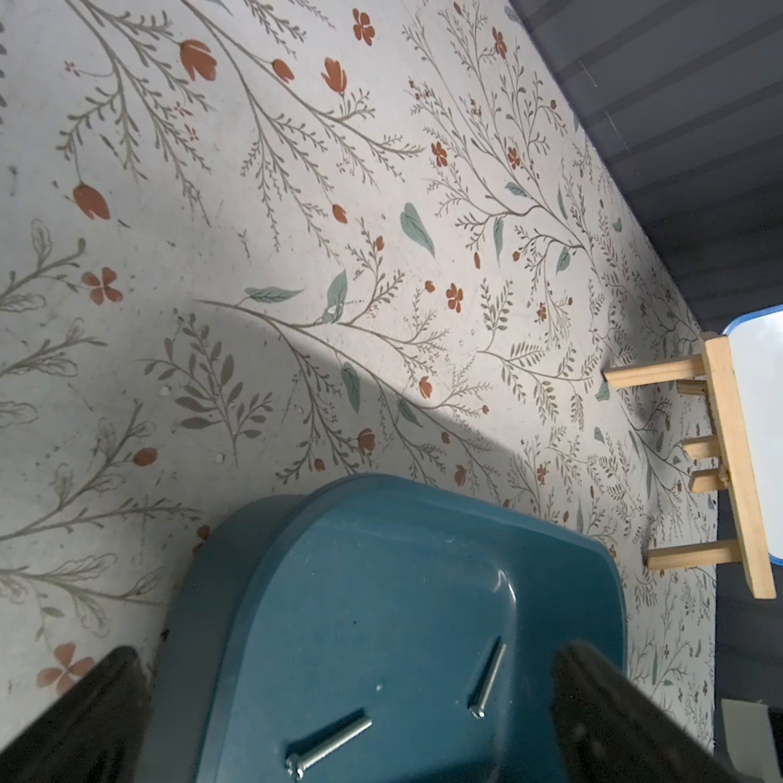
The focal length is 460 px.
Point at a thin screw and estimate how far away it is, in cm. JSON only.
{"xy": [298, 762], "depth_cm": 17.7}
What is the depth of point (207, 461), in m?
0.171
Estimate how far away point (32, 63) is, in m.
0.142
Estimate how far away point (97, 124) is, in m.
0.153
